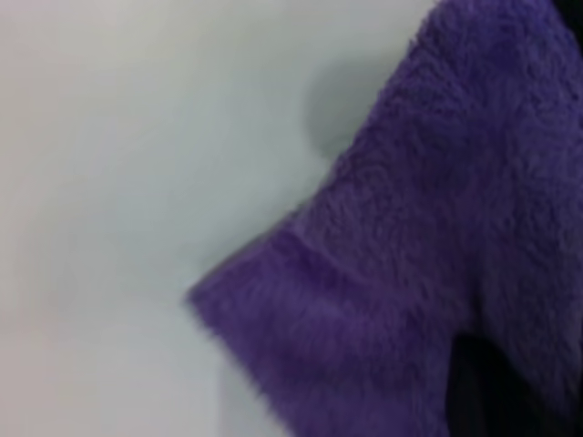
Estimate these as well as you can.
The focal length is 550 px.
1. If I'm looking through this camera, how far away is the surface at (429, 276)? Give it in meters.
Around 0.137 meters.
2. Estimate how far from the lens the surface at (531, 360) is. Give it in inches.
Approximately 4.6 inches.
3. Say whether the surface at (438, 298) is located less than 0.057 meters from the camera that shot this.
no
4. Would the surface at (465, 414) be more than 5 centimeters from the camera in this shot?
yes
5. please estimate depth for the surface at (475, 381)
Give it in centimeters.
The camera is 10.3 centimeters from the surface at (475, 381).
